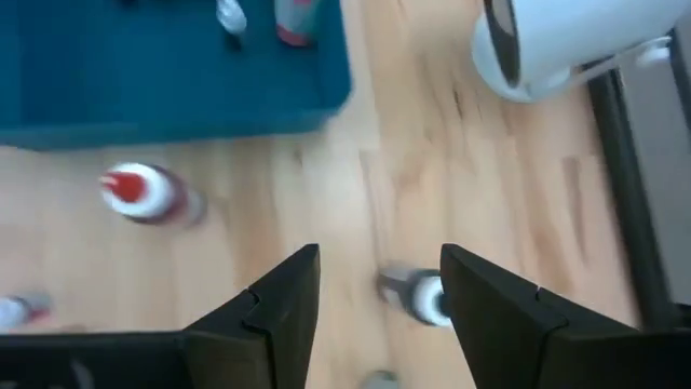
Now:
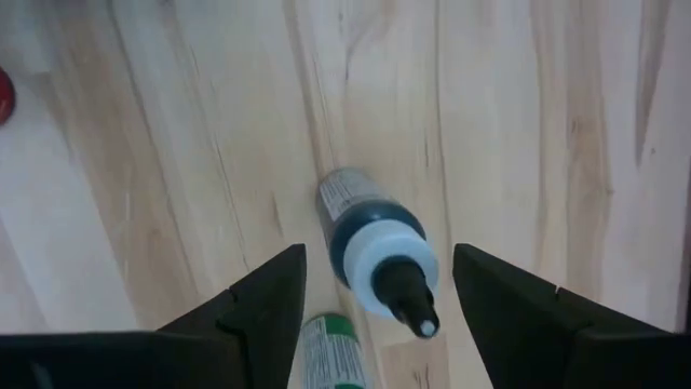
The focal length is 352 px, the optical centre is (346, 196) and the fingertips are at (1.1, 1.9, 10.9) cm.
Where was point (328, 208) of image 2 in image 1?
[394, 277]
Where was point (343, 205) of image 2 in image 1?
[406, 276]
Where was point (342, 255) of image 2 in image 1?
[412, 299]
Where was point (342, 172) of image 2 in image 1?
[397, 261]
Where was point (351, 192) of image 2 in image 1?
[409, 268]
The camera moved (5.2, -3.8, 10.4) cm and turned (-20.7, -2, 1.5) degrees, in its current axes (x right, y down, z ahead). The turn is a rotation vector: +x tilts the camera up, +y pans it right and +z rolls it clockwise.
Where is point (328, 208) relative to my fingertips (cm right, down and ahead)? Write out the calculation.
In image 1: (394, 277)
Lens distortion: small
With the camera's turn undone = (394, 277) rotated by (20.7, 2, -1.5) degrees = (406, 147)
Disparity in x = 406 - 328 = 78 px
Pixels from centre = 406 - 346 = 60 px
Depth = (focal length * move right - pixels from centre * move ahead) / disparity = (352 * 5.2 - 60 * 10.4) / 78 = (1830.4 - 624) / 78 = 1206.4 / 78 = 15.5 cm
Right of the camera = (x - centre x) * depth / focal length = (328 - 346) * 15.5 / 352 = -0.8 cm
Down from the camera = (y - centre y) * depth / focal length = (208 - 196) * 15.5 / 352 = 0.5 cm
From the fingertips = (right, down, depth) - fingertips = (-0.8, 0.5, 15.5) - (1.1, 1.9, 10.9) = (-1.9, -1.4, 4.6) cm
Would the fingertips close on that exact spot? no
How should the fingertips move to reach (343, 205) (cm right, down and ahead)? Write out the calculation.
In image 1: (406, 276)
Lens distortion: small
With the camera's turn undone = (406, 276) rotated by (20.7, 2, -1.5) degrees = (418, 146)
Disparity in x = 418 - 343 = 75 px
Pixels from centre = 418 - 346 = 72 px
Depth = (focal length * move right - pixels from centre * move ahead) / disparity = (352 * 5.2 - 72 * 10.4) / 75 = (1830.4 - 748.8) / 75 = 1081.6 / 75 = 14.4 cm
Right of the camera = (x - centre x) * depth / focal length = (343 - 346) * 14.4 / 352 = -0.1 cm
Down from the camera = (y - centre y) * depth / focal length = (205 - 196) * 14.4 / 352 = 0.4 cm
From the fingertips = (right, down, depth) - fingertips = (-0.1, 0.4, 14.4) - (1.1, 1.9, 10.9) = (-1.2, -1.5, 3.5) cm
Would the fingertips close on that exact spot? no
